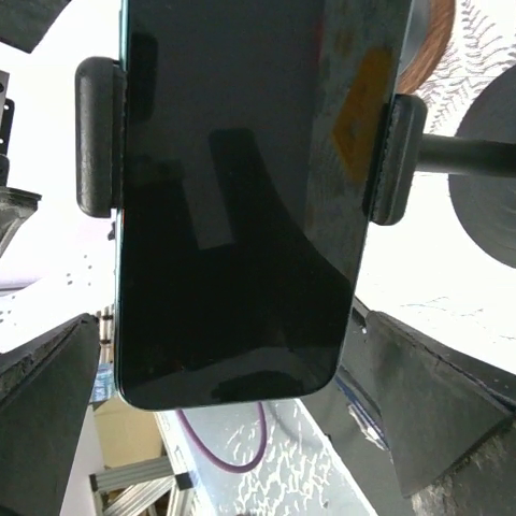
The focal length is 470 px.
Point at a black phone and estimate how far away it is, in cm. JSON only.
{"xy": [244, 219], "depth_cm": 12.2}
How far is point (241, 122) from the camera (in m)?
0.113
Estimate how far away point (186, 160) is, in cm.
11.2
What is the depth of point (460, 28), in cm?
28.3
